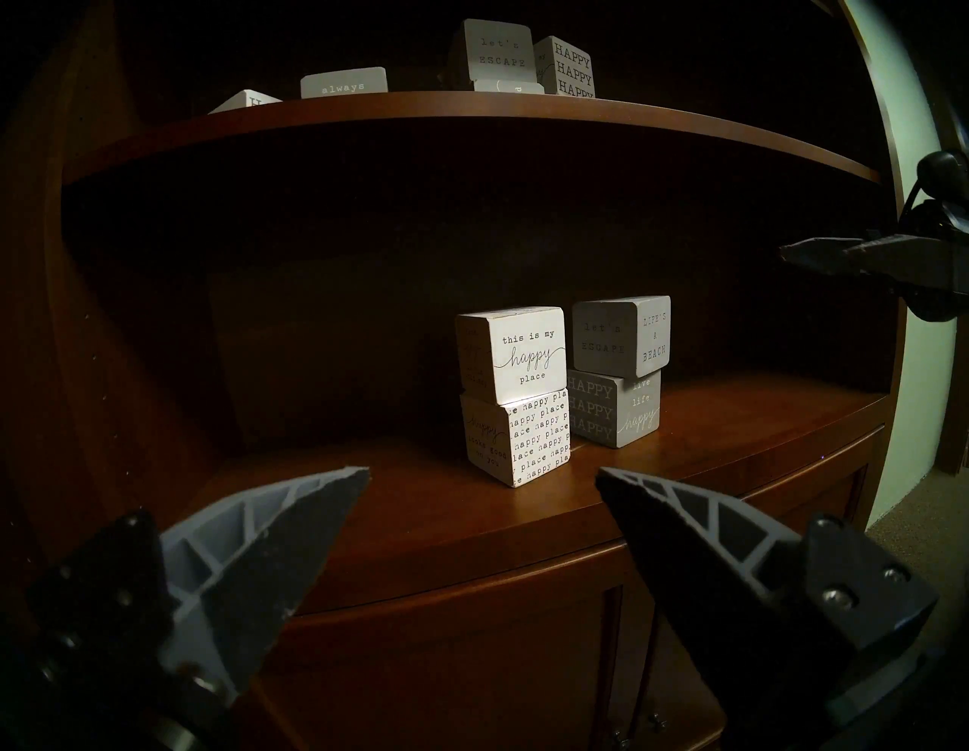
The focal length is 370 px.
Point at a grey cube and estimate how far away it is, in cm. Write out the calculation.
Pixel: (614, 410)
Edges: (612, 447), (613, 376)
Span in the image = √((613 - 612)² + (447 - 376)²) = 71 px
Real span ≈ 7.5 cm
Distance = focal length · real span / span in the image = 370 · 7.5 / 71 = 39.1 cm
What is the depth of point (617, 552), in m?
0.29
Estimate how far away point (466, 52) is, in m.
0.33
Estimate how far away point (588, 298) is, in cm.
57.1
